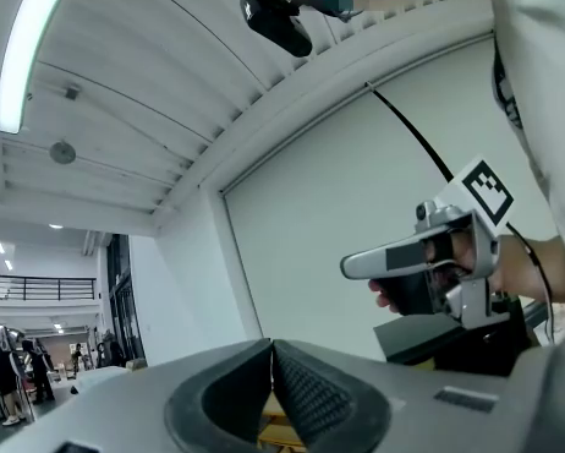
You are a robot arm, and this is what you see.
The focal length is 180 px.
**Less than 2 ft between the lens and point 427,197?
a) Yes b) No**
b

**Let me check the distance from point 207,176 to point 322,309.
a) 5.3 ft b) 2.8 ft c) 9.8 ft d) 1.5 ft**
a

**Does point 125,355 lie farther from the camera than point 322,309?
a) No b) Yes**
b

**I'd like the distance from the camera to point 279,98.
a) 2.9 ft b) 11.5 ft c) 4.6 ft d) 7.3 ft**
c

